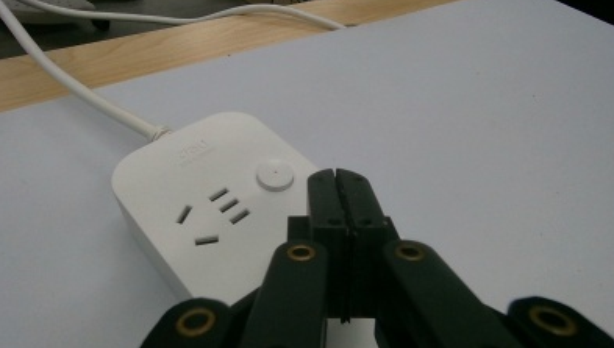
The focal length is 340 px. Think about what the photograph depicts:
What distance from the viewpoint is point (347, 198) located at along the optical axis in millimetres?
90

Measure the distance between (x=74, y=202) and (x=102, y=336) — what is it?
2.57 inches

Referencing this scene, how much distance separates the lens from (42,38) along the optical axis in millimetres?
1321

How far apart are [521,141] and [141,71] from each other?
270mm

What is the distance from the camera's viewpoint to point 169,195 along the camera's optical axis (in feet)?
0.40

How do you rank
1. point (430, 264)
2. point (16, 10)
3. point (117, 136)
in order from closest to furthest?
point (430, 264)
point (117, 136)
point (16, 10)

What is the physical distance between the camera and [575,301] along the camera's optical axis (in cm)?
14.8

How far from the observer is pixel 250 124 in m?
0.15

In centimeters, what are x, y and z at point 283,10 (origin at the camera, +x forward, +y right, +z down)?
(32.9, -2.3, -15.9)

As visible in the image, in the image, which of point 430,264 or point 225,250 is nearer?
point 430,264

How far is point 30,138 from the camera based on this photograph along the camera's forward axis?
0.561ft

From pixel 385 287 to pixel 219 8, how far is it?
1816 mm

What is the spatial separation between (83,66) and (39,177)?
5.11 inches

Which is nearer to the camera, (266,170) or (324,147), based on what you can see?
(266,170)

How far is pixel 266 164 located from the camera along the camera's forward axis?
0.13 meters

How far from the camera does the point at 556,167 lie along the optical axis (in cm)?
20.5

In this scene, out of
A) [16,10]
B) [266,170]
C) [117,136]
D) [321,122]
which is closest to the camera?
[266,170]

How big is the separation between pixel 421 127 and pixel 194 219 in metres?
0.16

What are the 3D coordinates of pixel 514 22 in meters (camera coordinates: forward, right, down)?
(0.343, 0.207, -0.151)

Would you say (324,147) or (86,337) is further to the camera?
(324,147)

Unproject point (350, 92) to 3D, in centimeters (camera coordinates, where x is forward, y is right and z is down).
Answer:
(23.2, 3.0, -5.5)

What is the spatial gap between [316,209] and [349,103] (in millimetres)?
151

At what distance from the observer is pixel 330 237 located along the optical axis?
3.10 inches
